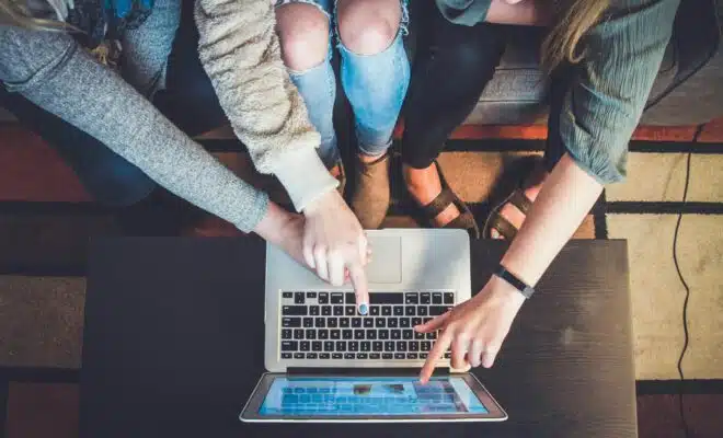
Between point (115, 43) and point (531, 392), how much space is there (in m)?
0.78

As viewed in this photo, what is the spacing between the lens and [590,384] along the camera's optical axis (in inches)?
31.2

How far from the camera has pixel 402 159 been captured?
48.8 inches

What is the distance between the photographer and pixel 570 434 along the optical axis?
0.78m

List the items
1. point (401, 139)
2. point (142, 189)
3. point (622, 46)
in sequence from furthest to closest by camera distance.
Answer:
point (401, 139) > point (142, 189) > point (622, 46)

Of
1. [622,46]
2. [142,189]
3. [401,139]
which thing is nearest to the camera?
[622,46]

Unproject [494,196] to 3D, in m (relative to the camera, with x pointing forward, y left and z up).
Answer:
(1.33, -0.31, 0.05)

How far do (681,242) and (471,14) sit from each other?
81 cm

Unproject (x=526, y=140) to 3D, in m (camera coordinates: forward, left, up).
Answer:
(1.35, -0.39, 0.19)

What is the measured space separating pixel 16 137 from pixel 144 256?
2.65 ft

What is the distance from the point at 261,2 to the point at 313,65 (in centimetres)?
12

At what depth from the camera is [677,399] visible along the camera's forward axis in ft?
4.14

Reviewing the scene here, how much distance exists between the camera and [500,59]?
102 centimetres

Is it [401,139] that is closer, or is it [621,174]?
[621,174]

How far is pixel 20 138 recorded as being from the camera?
4.51 feet

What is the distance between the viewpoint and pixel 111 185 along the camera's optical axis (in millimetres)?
975

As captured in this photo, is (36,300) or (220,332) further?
(36,300)

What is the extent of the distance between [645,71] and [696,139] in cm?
73

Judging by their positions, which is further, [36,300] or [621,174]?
[36,300]

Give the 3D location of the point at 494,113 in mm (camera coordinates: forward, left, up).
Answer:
(1192, -281, 223)

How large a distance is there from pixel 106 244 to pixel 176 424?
27 cm

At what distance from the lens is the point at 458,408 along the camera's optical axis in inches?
26.8

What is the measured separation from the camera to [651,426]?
126 centimetres
